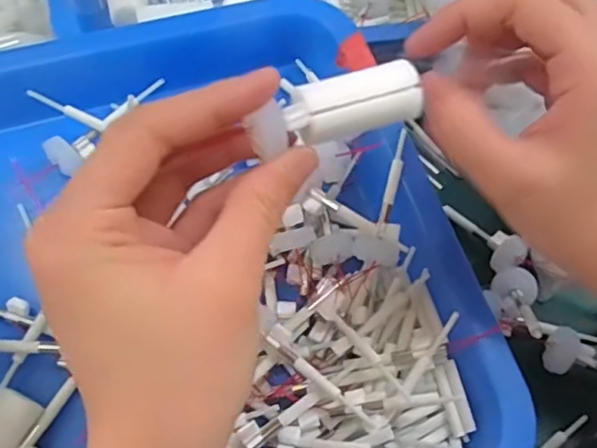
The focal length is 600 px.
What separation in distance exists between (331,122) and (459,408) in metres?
0.14

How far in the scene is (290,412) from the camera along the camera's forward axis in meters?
0.24

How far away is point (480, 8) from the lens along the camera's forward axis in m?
0.21

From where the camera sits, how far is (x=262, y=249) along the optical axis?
0.18 meters

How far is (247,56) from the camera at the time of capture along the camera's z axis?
0.33 m

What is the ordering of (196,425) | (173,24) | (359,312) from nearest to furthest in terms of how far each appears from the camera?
(196,425) → (359,312) → (173,24)

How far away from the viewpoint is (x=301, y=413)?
9.69 inches

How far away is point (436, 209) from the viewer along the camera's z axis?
272mm

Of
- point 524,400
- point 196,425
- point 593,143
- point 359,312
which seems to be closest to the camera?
point 196,425

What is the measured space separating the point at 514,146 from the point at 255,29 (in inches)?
6.70

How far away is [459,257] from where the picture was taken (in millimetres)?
263

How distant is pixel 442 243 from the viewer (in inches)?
10.54

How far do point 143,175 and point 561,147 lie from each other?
0.444 feet

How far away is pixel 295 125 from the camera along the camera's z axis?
190mm

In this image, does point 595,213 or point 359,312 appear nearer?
point 595,213

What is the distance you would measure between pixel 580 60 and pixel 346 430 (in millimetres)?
166

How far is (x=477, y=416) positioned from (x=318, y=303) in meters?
0.08

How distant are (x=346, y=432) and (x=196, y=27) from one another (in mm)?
213

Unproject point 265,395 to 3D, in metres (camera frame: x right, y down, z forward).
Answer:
(-0.014, 0.075, 0.260)

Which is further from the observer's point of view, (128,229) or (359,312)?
(359,312)

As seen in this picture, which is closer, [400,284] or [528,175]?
[528,175]

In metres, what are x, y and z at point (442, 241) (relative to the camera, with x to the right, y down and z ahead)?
(0.065, 0.008, 0.268)

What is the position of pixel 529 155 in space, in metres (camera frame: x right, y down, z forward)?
(0.078, -0.023, 0.200)
